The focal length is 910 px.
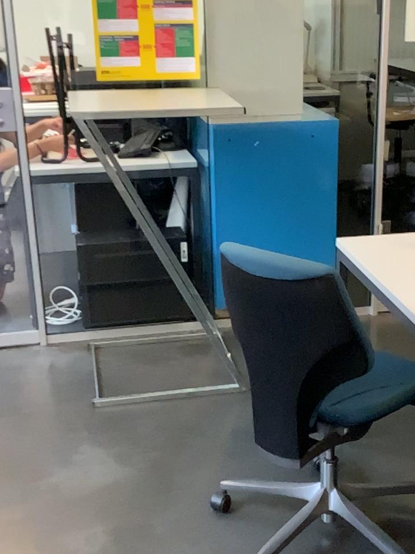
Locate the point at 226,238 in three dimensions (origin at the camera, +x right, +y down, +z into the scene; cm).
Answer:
(8, -17, 406)

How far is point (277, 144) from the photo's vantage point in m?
3.98

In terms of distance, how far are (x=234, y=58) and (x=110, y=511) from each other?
2.03 metres

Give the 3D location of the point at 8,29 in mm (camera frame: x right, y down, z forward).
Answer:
(-766, -958, 3588)

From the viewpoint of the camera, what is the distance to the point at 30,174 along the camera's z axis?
157 inches

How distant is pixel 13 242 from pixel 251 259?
2.25 metres

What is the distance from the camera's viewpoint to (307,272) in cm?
209

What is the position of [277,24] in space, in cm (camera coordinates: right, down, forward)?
(30, -106, 384)

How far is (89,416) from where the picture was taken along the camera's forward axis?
3371mm

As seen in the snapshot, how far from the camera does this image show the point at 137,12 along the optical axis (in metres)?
3.68

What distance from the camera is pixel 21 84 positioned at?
3617 mm

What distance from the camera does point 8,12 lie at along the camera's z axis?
11.7ft

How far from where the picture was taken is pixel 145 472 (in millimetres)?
2974

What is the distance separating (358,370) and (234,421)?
1.11 m

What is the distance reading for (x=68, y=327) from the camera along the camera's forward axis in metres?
4.13
